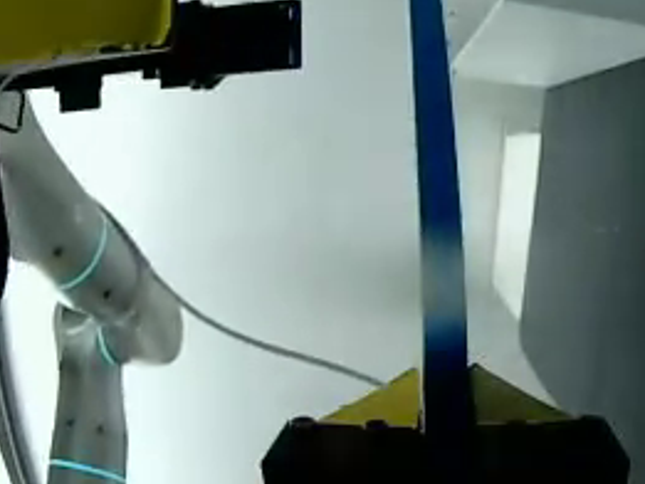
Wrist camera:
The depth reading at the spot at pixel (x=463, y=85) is 1.46 m.
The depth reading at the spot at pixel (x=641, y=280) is 0.34 m.
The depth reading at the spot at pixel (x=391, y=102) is 1.49 m.
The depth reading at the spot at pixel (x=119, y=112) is 1.62 m.
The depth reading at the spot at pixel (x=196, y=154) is 1.61 m.
